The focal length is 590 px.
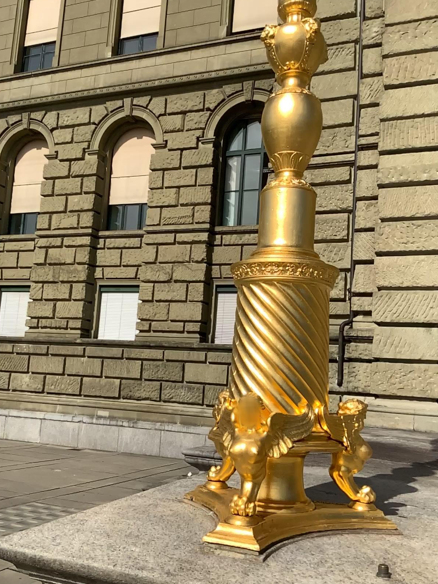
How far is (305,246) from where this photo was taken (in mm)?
2241

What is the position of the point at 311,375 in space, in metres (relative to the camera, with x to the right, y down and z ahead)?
(0.34, 0.31, 2.16)

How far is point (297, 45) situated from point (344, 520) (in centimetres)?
187

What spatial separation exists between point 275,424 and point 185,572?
0.57m

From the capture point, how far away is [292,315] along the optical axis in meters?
2.16

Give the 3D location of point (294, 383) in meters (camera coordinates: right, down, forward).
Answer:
(0.28, 0.33, 2.13)

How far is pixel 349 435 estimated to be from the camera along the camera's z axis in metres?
2.28

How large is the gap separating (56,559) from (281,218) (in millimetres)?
1390

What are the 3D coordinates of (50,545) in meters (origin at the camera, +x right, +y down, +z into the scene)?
(-0.53, 0.79, 1.81)

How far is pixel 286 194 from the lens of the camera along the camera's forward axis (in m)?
2.22

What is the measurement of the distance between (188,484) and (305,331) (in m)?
1.00

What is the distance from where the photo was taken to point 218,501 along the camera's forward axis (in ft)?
7.46

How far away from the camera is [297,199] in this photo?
222cm

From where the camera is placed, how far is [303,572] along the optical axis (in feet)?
5.34

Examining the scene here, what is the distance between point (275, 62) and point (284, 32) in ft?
0.45

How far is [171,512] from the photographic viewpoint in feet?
7.23

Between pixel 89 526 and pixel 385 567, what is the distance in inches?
38.7

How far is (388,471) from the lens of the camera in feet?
10.7
